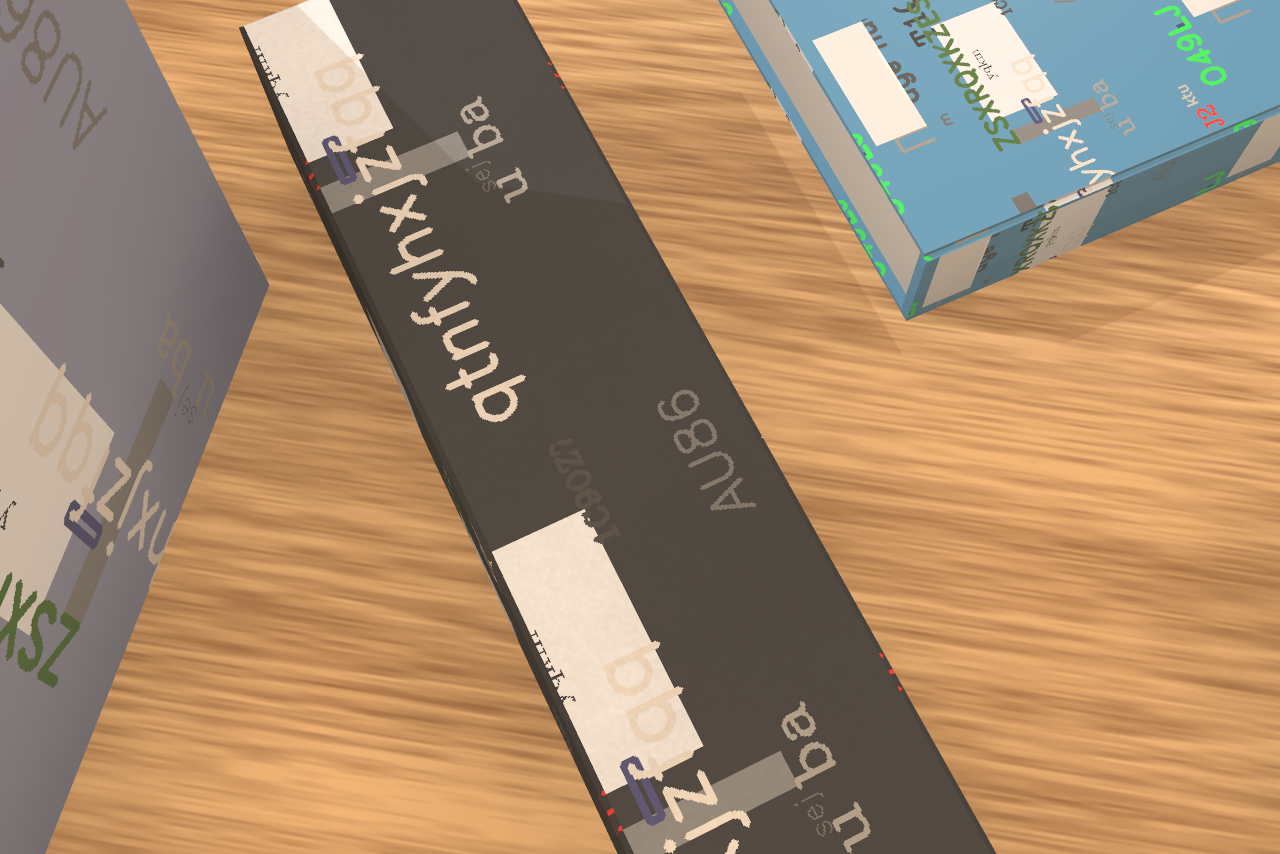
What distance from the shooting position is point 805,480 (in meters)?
0.241

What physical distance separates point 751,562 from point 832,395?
0.185 feet

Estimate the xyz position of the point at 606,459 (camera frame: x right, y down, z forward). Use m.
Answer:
(-0.005, 0.004, 0.204)

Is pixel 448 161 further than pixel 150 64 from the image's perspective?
Yes

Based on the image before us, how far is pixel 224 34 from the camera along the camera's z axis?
0.903 feet

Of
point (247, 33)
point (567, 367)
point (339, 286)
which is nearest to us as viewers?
point (567, 367)

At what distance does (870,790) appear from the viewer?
18.7cm

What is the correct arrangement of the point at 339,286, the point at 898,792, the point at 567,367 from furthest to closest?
the point at 339,286, the point at 567,367, the point at 898,792

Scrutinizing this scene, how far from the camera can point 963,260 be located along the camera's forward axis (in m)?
0.239

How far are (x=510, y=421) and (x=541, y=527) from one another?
16 millimetres

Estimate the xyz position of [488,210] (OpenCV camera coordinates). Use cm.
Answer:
(-2.2, -3.2, 21.9)

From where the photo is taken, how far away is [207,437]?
9.57 inches

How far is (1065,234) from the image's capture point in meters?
0.249

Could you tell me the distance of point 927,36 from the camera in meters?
0.248

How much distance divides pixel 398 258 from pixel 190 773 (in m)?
0.083

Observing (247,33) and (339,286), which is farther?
(339,286)

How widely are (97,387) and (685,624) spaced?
3.34 inches

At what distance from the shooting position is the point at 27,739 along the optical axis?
0.205 m

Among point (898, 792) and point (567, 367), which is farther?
point (567, 367)

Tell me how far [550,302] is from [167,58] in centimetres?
10.7

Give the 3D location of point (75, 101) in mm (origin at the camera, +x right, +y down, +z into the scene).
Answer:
(-67, -39, 179)

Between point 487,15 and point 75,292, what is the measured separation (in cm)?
7.9

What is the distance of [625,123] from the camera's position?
26.7 centimetres
